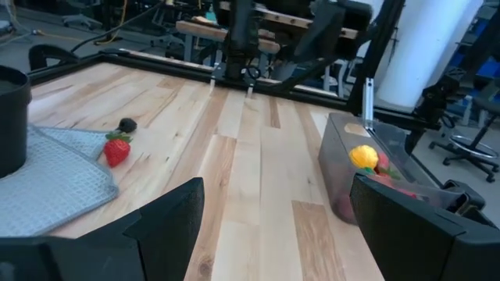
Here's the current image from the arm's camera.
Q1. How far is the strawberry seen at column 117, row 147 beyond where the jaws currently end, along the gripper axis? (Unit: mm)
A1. roughly 221 mm

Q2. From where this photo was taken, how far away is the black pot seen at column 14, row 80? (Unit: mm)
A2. roughly 291 mm

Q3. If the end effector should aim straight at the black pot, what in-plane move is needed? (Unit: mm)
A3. left 287 mm / up 24 mm

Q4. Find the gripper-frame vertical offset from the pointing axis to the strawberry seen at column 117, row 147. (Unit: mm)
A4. down 66 mm

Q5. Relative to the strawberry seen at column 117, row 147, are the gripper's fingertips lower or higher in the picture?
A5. lower

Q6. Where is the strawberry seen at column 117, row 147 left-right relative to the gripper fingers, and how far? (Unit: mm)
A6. left 194 mm

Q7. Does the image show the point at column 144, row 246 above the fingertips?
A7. no

